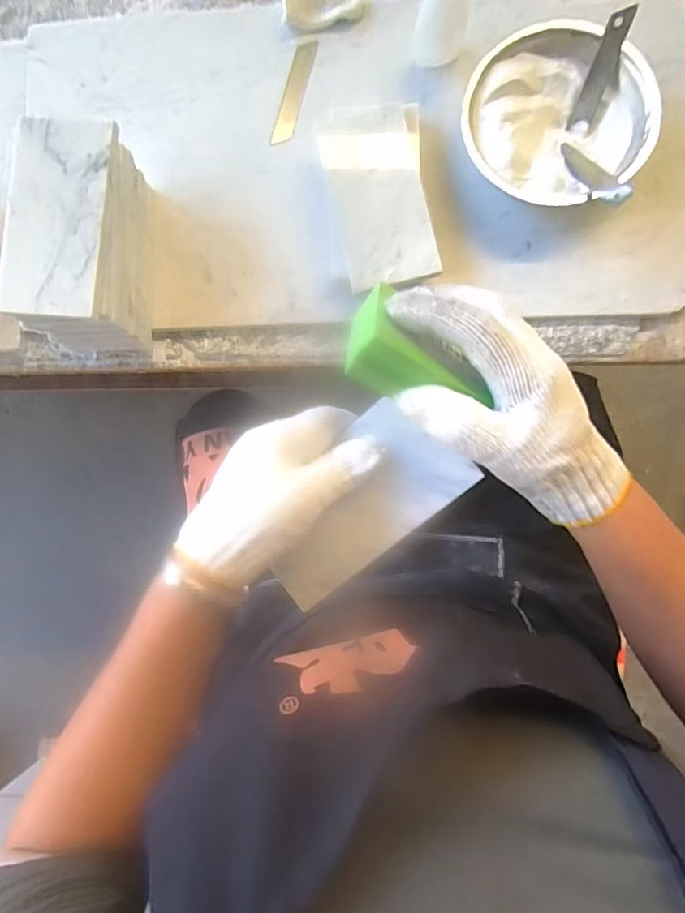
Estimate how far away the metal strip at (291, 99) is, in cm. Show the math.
Endpoints: (309, 40), (279, 144)
True size ≈ 10.0 cm
Size in pixels = √((309 - 279)² + (144 - 40)²) = 108 px
Focal length ≈ 470 px
Depth = focal length × true size / size in pixels = 470 × 10.0 / 108 = 43.5 cm
